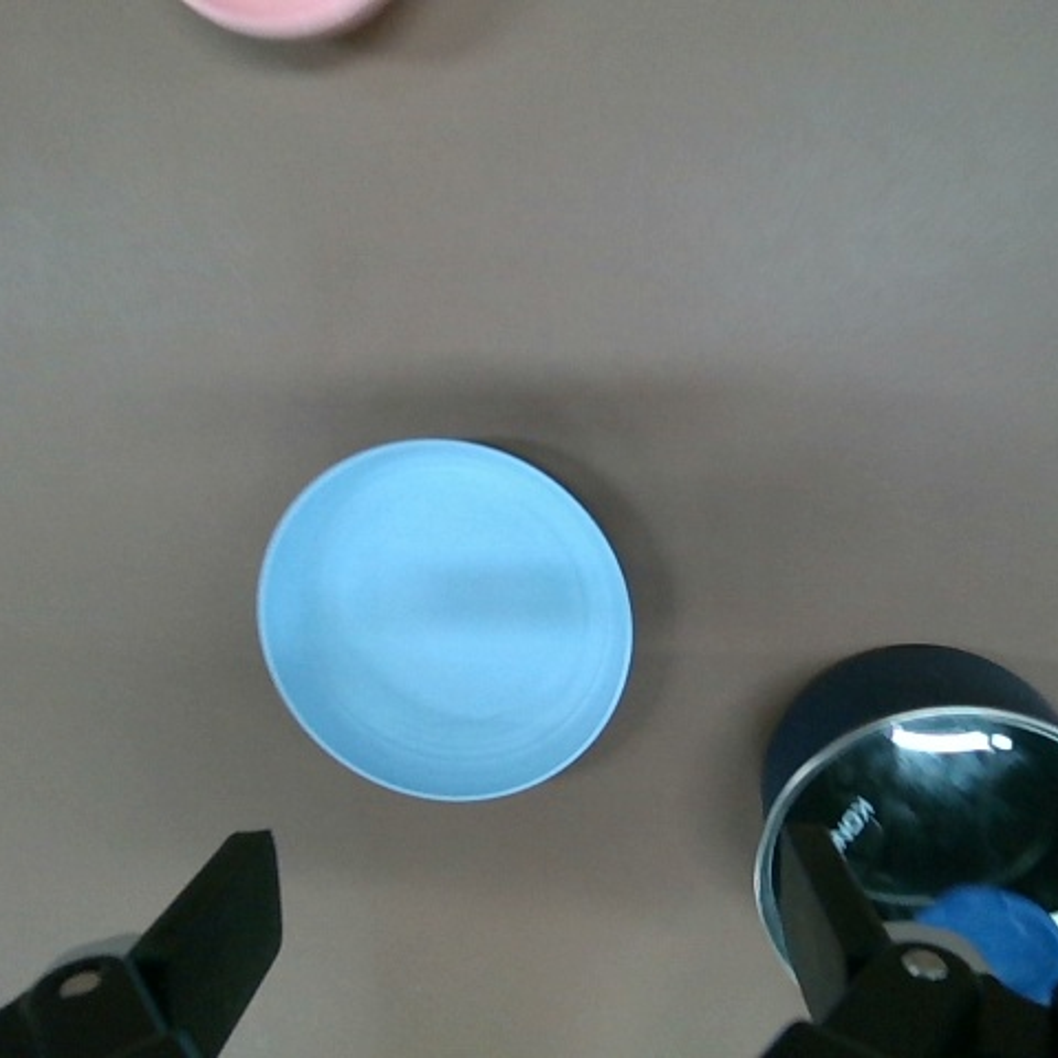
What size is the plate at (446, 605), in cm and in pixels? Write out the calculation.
Real size ≈ 19.8 cm
Edge pixels: (258, 619), (631, 619)
Size in pixels = 631 − 258 = 373 px
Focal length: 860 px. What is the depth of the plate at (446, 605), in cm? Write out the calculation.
Distance from the camera = focal length × real size ÷ size in pixels = 860 × 19.8 ÷ 373 = 45.7 cm
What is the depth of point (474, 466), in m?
0.442
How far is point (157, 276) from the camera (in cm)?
44.6
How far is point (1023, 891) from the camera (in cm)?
36.5
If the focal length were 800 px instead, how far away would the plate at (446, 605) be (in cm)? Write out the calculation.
Distance from the camera = focal length × real size ÷ size in pixels = 800 × 19.8 ÷ 373 = 42.5 cm
